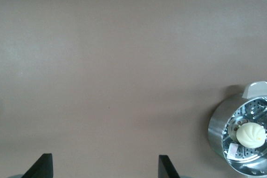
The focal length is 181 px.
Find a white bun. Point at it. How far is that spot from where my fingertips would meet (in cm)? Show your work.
Where the fingertips would meet: at (107, 159), depth ≈ 16.4 cm
White bun: at (250, 134), depth ≈ 54.1 cm
Forward = object depth - fingertip depth = 54.1 - 16.4 = 37.7 cm
Right of the fingertips ≈ 40.9 cm
Down from the fingertips ≈ 6.4 cm
Distance = √(forward² + right² + down²) = √(37.7² + 40.9² + 6.4²) = 56.0 cm
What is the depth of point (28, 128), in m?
0.551
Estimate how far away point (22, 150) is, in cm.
56.2
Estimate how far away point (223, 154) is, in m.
0.521
